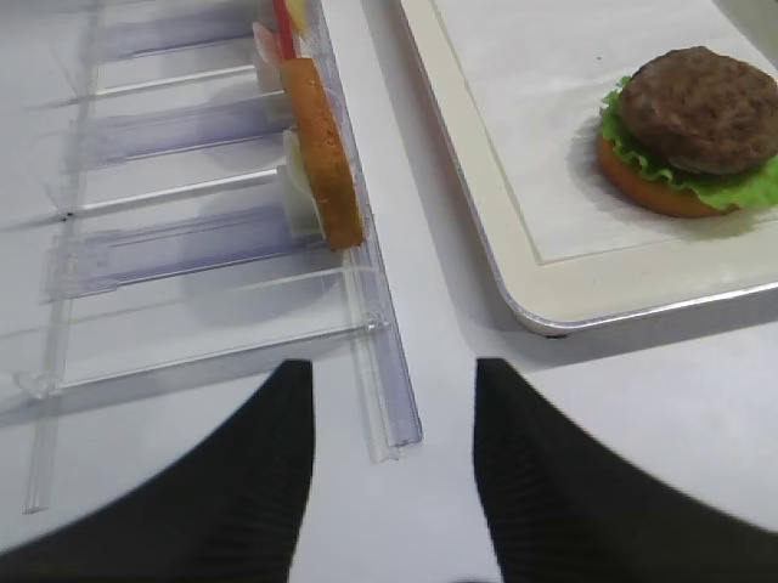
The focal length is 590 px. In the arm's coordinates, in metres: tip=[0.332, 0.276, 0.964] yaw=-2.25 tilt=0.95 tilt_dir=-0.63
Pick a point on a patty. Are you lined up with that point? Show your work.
Patty: at (695, 103)
Where the gripper would land if lowered straight down: (415, 533)
Gap right in the picture ≈ 0.160 m
Gap up in the picture ≈ 0.209 m
Picture right, in the arm's axes = (cos(yaw), sin(yaw)) = (cos(-2.25), sin(-2.25)) = (-0.628, -0.778)
Picture up, in the arm's axes = (-sin(yaw), cos(yaw)) = (0.778, -0.628)
Move = gap right × picture right + gap up × picture up = 0.160 × (-0.628, -0.778) + 0.209 × (0.778, -0.628) = (0.062, -0.256) m
Goal = tip + move = (0.332, 0.276) + (0.062, -0.256) = (0.394, 0.020) m
Distance to move = √(0.062² + (-0.256)²) = 0.263 m
Lined up (within 0.02 m)? 0.263 ≥ 0.02, so no
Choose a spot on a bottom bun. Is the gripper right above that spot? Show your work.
Bottom bun: at (654, 197)
Where the gripper would land if lowered straight down: (415, 533)
Gap right in the picture ≈ 0.137 m
Gap up in the picture ≈ 0.168 m
Picture right, in the arm's axes = (cos(yaw), sin(yaw)) = (cos(-2.25), sin(-2.25)) = (-0.628, -0.778)
Picture up, in the arm's axes = (-sin(yaw), cos(yaw)) = (0.778, -0.628)
Move = gap right × picture right + gap up × picture up = 0.137 × (-0.628, -0.778) + 0.168 × (0.778, -0.628) = (0.045, -0.212) m
Goal = tip + move = (0.332, 0.276) + (0.045, -0.212) = (0.377, 0.064) m
Distance to move = √(0.045² + (-0.212)²) = 0.217 m
Lined up (within 0.02 m)? 0.217 ≥ 0.02, so no
